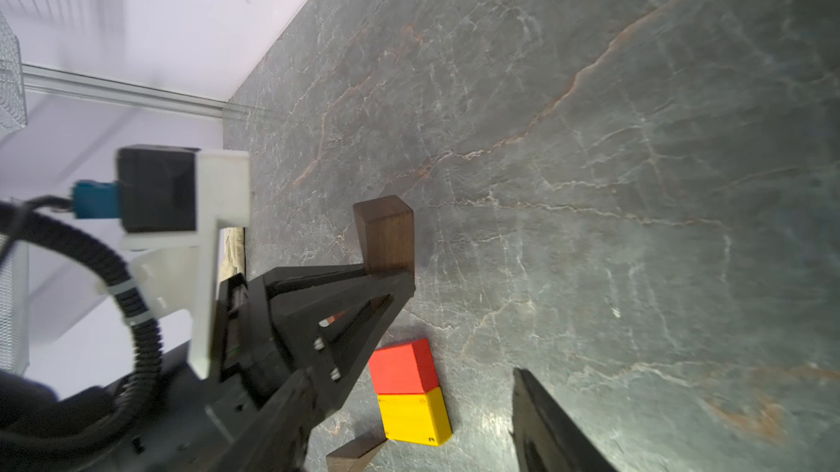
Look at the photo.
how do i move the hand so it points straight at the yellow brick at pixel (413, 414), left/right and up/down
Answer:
0.4 cm to the right; 11.3 cm down.
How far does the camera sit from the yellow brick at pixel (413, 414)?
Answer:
20.5 cm.
